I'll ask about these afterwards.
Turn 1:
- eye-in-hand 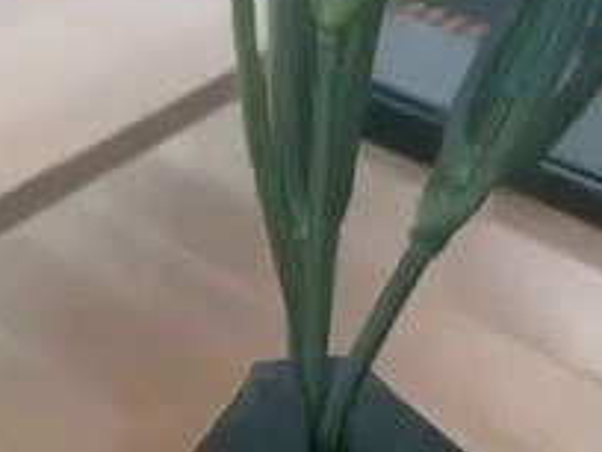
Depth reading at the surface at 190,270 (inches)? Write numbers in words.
Eighteen inches.

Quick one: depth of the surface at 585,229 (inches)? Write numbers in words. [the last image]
Twenty inches.

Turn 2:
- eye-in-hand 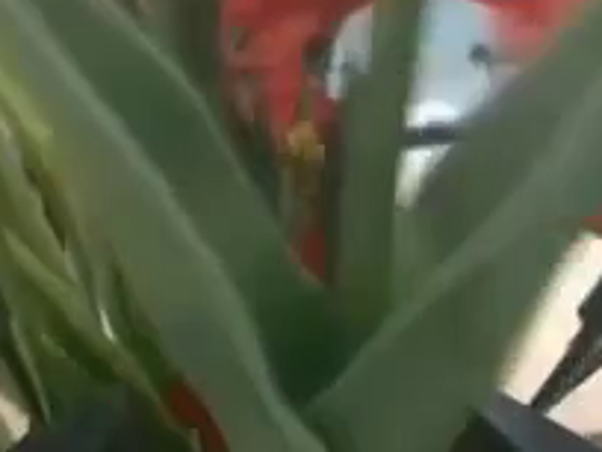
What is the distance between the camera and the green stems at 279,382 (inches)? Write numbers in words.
Four inches.

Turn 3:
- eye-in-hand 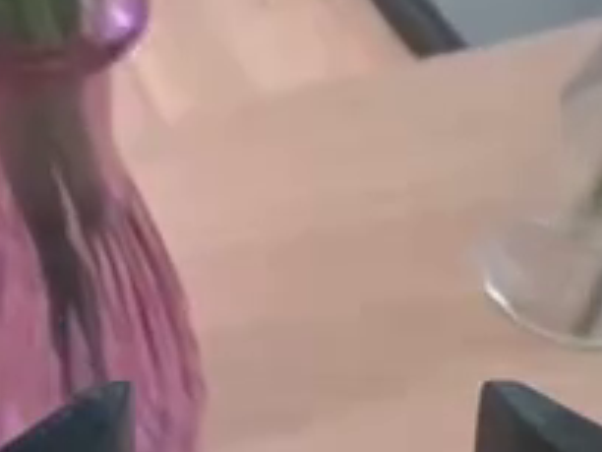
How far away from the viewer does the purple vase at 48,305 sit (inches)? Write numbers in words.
Seven inches.

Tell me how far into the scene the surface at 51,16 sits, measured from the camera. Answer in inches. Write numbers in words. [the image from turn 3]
Five inches.

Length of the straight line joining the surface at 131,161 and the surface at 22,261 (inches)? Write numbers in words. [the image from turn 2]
One inch.

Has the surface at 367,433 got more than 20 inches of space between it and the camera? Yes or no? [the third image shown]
No.

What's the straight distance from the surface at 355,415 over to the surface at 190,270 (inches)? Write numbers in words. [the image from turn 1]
Fourteen inches.

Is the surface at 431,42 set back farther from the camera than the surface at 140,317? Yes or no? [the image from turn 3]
Yes.

